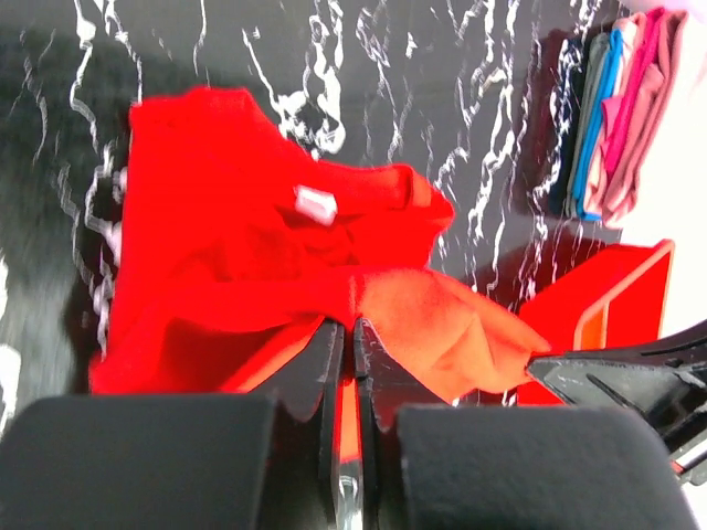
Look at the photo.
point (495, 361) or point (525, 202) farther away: Point (525, 202).
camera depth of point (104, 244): 0.220 metres.
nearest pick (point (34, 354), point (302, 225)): Point (34, 354).
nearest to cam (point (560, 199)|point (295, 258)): Point (295, 258).
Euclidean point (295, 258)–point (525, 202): 0.305 metres.
